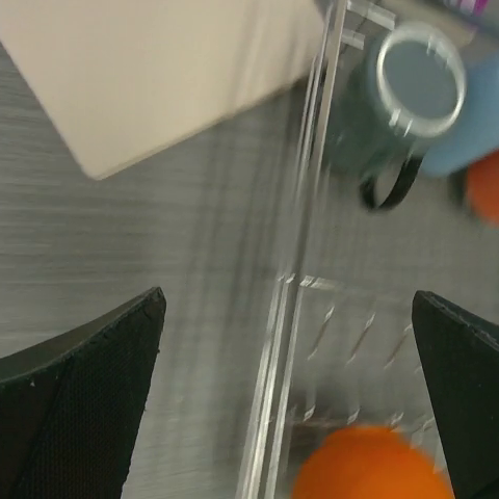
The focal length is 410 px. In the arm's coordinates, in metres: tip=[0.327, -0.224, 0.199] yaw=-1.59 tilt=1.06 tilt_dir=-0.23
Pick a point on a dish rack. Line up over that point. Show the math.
Dish rack: pixel (339, 363)
Where the gripper would land: (210, 306)
Offset right in the image ≈ 0.113 m
Offset up in the image ≈ -0.048 m
Image right, in the arm's axes = (cos(yaw), sin(yaw)) = (cos(-1.59), sin(-1.59)) = (-0.019, -1.000)
Image up, in the arm's axes = (-sin(yaw), cos(yaw)) = (1.000, -0.019)
Move = offset right * image right + offset up * image up = 0.113 * (-0.019, -1.000) + (-0.048) * (1.000, -0.019) = (-0.050, -0.112) m
New position = tip + move = (0.327, -0.224) + (-0.050, -0.112) = (0.277, -0.336) m
Length of the move = sqrt((-0.050)^2 + (-0.112)^2) = 0.123 m
Lined up before moving (within 0.02 m)? 0.123 >= 0.02, so no
